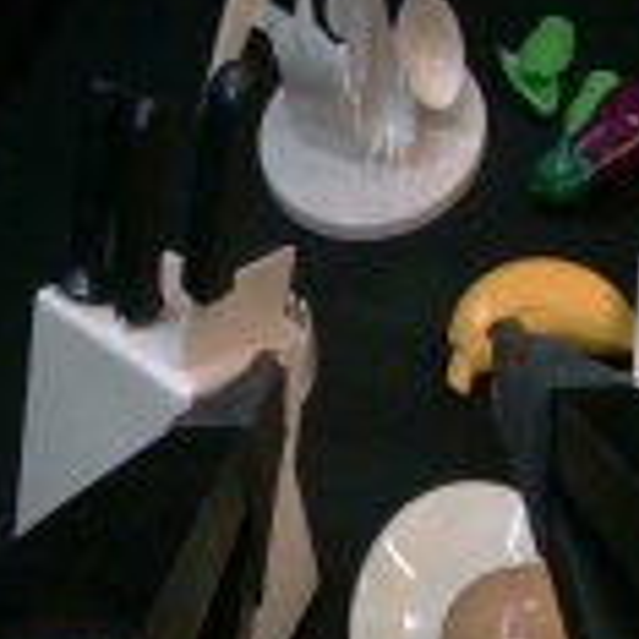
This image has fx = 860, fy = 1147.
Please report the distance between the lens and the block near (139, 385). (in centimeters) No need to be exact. 26 centimeters
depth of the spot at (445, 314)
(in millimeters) 411 millimeters
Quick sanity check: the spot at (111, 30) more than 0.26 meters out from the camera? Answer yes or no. yes
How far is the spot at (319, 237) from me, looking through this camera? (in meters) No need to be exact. 0.45 meters
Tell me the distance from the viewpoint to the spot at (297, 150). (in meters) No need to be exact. 0.47 meters
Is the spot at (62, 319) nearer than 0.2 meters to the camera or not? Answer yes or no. no
